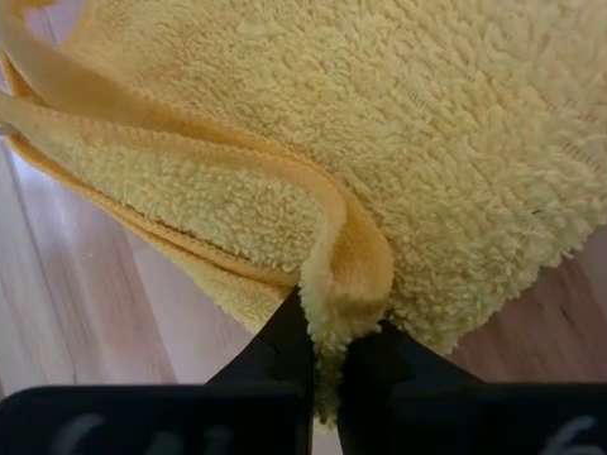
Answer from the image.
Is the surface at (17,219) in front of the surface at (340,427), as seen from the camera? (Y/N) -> N
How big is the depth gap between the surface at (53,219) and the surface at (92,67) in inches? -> approximately 1.7 inches
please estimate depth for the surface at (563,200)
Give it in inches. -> approximately 3.1 inches
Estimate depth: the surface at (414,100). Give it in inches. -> approximately 3.6 inches
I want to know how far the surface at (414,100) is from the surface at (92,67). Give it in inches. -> approximately 4.3 inches
